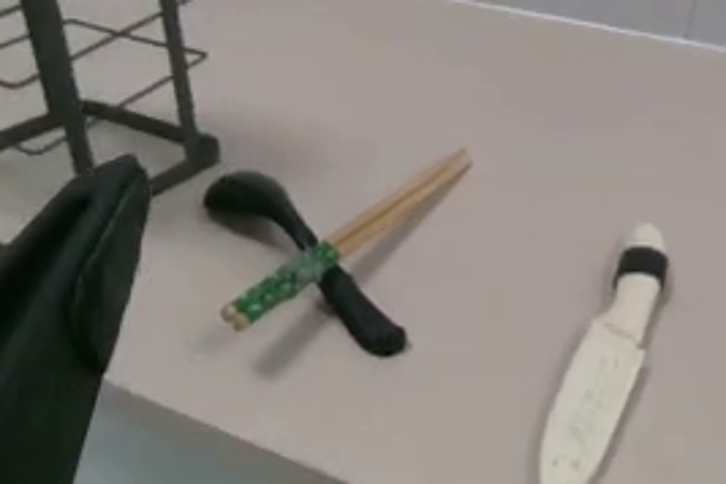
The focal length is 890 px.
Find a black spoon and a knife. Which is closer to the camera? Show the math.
Black spoon: at (246, 194), depth ≈ 45.1 cm
Knife: at (583, 422), depth ≈ 33.7 cm
Depths: 33.7 < 45.1
Closer: knife
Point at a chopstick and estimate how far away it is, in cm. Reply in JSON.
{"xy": [300, 273], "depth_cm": 37.8}
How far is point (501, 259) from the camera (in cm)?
44.9
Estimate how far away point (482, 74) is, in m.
0.688
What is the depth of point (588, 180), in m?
0.534
